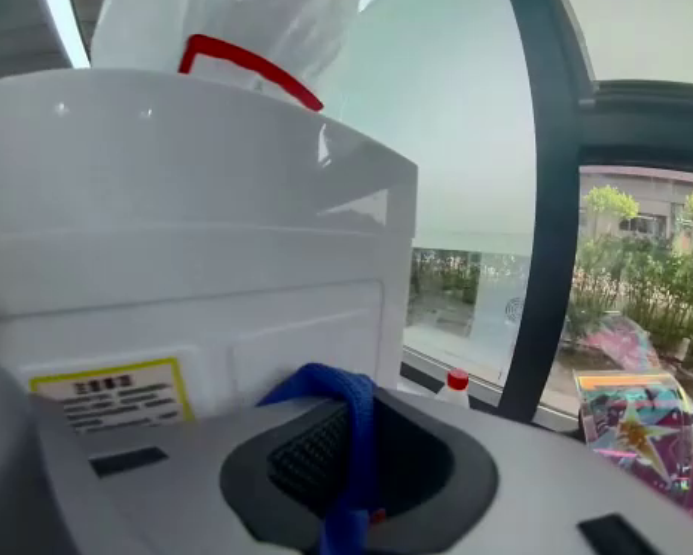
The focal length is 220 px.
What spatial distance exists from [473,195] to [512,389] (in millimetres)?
476

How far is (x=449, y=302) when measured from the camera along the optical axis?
2.162 ft

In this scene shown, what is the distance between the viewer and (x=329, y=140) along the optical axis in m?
0.09

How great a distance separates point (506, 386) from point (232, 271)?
51.4 centimetres

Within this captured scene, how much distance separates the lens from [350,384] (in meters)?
0.10

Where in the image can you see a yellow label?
[107, 396]

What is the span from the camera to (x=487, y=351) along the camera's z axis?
0.56m

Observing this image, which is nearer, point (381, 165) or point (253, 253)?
point (253, 253)

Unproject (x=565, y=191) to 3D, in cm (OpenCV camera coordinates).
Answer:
(36.4, -15.0, 26.4)

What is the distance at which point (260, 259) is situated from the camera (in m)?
0.08

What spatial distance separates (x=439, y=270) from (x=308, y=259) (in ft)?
2.17

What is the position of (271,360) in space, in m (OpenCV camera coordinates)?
(-0.034, 0.037, 0.096)

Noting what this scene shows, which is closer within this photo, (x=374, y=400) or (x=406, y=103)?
(x=374, y=400)

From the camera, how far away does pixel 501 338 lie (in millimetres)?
525

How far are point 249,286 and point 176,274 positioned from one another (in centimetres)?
2.5

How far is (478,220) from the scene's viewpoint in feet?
1.69

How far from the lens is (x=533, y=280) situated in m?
0.32

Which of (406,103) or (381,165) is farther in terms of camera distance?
(406,103)
